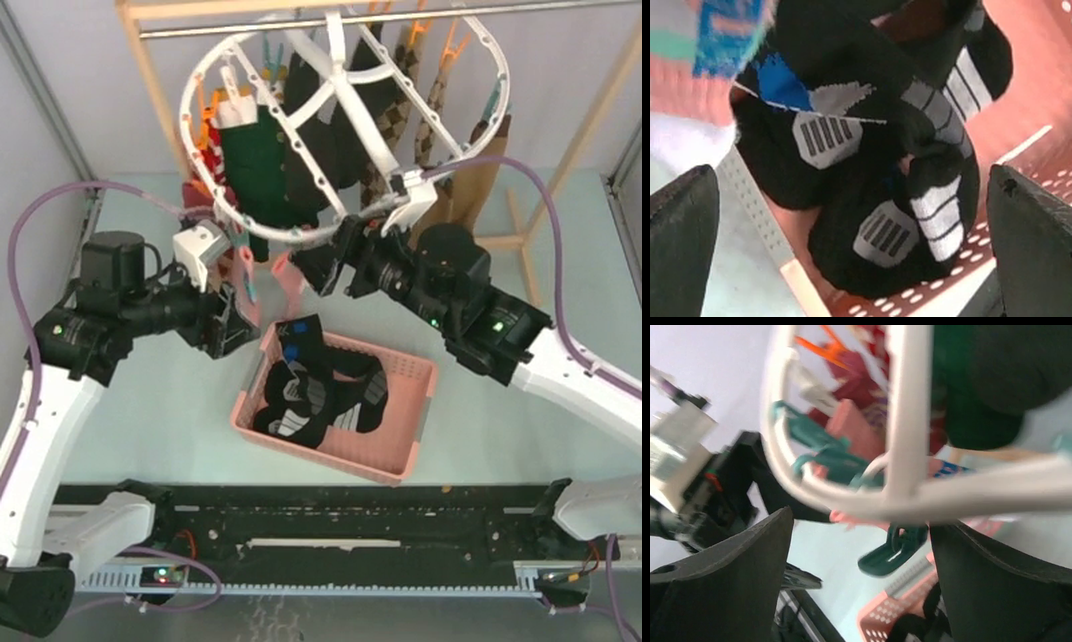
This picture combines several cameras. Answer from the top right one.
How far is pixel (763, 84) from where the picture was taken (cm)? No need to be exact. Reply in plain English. The distance between the lens and pixel (763, 84) is 34 centimeters.
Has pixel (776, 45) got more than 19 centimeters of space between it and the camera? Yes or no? Yes.
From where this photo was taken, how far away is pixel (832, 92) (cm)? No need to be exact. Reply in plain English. In camera coordinates, pixel (832, 92) has a depth of 34 centimeters.
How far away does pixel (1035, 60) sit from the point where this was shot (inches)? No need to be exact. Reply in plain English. Along the camera's viewing axis, pixel (1035, 60) is 18 inches out.
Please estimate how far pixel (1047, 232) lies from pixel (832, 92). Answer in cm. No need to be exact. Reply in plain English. Pixel (1047, 232) and pixel (832, 92) are 25 centimeters apart.
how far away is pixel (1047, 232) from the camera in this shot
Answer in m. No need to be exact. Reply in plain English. In this image, the depth of pixel (1047, 232) is roughly 0.10 meters.
